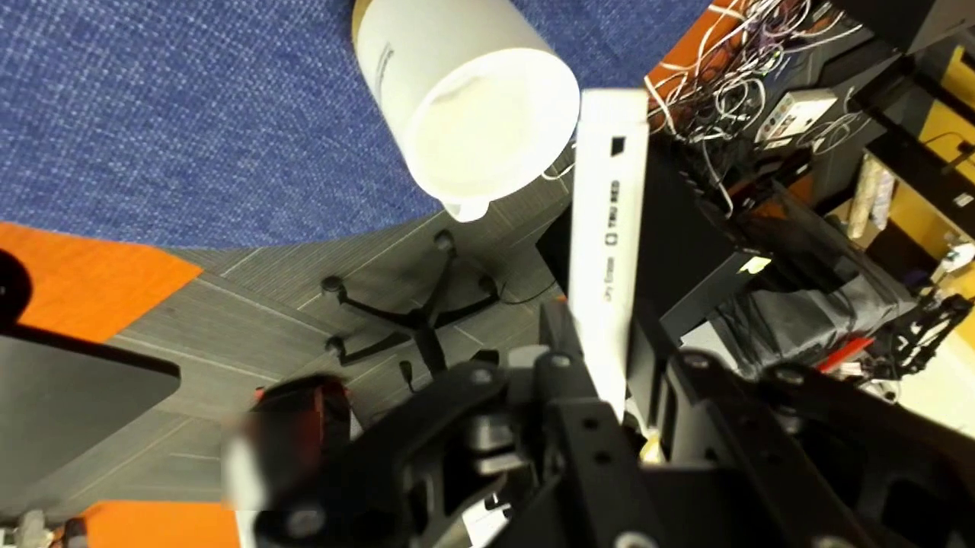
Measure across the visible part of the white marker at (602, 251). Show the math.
True span ≈ 1.8 cm
Edges: (570, 249), (638, 255)
Span in pixels = √((638 − 570)² + (255 − 249)²) = 68 px
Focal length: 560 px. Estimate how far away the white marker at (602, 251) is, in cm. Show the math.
Depth = focal length × true span ÷ span in pixels = 560 × 1.8 ÷ 68 = 14.8 cm
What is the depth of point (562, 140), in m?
0.28
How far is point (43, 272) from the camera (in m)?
1.29
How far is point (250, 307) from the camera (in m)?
1.68
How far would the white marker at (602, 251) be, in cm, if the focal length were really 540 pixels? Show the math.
Depth = focal length × true span ÷ span in pixels = 540 × 1.8 ÷ 68 = 14.3 cm
